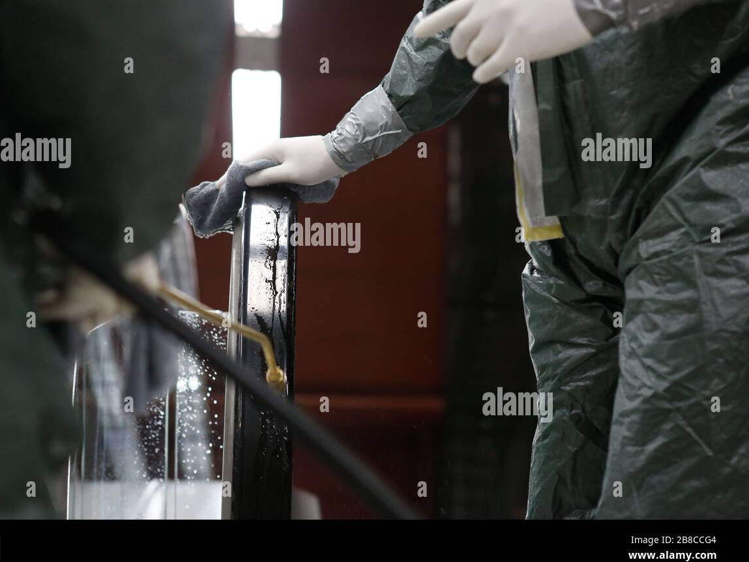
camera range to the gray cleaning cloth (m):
1.5
